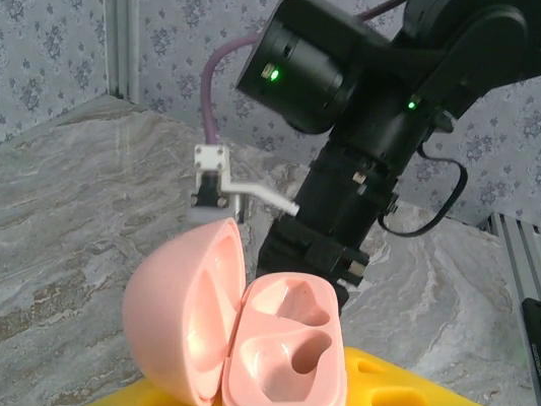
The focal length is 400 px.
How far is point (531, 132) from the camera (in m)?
0.612
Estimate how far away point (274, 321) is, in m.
0.078
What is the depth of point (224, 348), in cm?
7.0
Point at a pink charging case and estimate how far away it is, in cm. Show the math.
Location: (203, 335)
Opposite edges: (128, 343), (342, 343)
Size in the image = 342 - 128 = 214 px
Physical size ≈ 3.7 cm
Distance = focal length × physical size / size in the image = 400 × 3.7 / 214 = 6.9 cm
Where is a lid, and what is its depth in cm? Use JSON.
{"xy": [183, 295], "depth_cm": 5.9}
